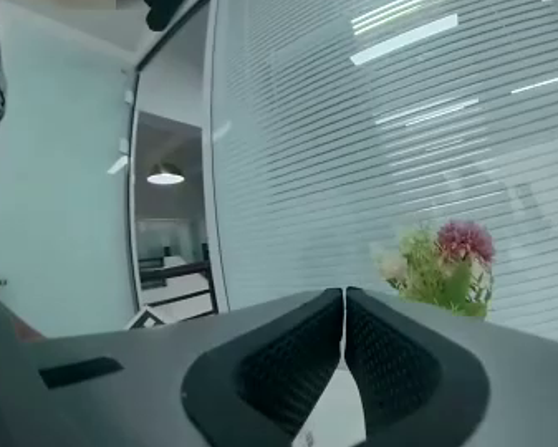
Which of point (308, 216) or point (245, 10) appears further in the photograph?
point (245, 10)

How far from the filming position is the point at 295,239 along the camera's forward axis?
0.66m

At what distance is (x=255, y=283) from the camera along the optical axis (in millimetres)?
752

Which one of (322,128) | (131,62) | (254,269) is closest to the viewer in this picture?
(322,128)

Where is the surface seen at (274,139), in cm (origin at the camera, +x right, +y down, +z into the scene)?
(-2.0, -23.2, 68.7)

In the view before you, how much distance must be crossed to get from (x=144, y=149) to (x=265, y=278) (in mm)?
1554

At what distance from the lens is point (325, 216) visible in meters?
0.60

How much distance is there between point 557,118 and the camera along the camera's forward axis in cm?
24.7

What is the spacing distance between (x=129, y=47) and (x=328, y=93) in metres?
1.78

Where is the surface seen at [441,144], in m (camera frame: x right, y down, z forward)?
(0.319, -0.148, 0.409)

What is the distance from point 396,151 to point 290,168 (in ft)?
0.93

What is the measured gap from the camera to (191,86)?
1.40 meters

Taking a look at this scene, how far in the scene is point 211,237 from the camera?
0.86 meters

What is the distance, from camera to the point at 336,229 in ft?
1.90

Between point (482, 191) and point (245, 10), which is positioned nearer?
point (482, 191)

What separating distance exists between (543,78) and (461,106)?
0.19m

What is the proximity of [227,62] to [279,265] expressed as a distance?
0.74 metres

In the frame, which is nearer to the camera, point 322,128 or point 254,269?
point 322,128

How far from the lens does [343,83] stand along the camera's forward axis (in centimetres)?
53.9

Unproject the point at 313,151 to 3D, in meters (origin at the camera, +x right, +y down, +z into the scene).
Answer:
(0.083, -0.178, 0.606)

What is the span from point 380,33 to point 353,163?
34.0 cm

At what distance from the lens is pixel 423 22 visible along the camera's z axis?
387 millimetres

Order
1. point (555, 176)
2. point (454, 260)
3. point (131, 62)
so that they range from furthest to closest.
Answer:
point (131, 62) > point (555, 176) > point (454, 260)
